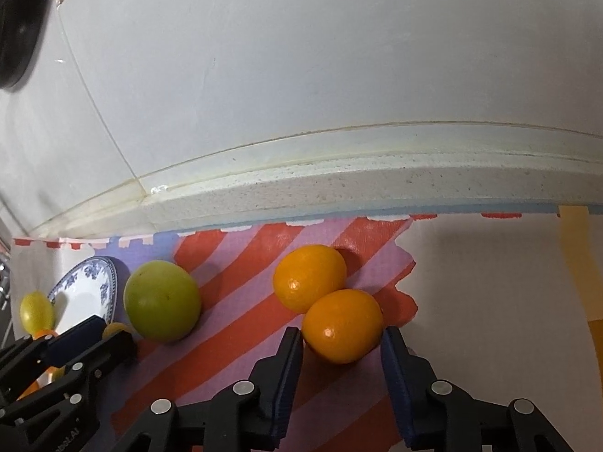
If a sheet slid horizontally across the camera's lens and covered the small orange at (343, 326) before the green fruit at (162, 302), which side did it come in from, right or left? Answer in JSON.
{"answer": "right"}

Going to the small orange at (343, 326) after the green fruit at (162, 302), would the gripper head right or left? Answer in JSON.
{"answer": "right"}

